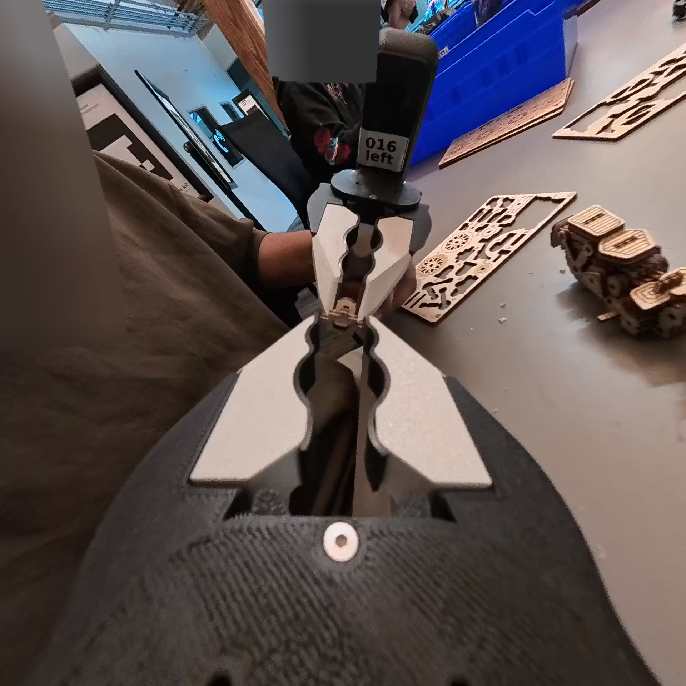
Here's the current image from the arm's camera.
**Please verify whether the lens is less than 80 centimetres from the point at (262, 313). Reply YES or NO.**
YES

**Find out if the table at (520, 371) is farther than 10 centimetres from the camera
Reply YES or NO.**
YES

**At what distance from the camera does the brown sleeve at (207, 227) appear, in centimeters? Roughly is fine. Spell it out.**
Thirty-six centimetres

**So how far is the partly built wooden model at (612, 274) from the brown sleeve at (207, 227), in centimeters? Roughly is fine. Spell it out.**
Thirty-nine centimetres

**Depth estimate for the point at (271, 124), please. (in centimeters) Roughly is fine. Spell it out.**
One hundred forty-three centimetres

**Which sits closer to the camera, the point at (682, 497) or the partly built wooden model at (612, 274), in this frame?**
The point at (682, 497)

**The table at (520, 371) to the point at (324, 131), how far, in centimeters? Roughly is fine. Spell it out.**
One hundred five centimetres

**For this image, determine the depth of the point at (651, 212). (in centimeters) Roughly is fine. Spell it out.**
Nineteen centimetres

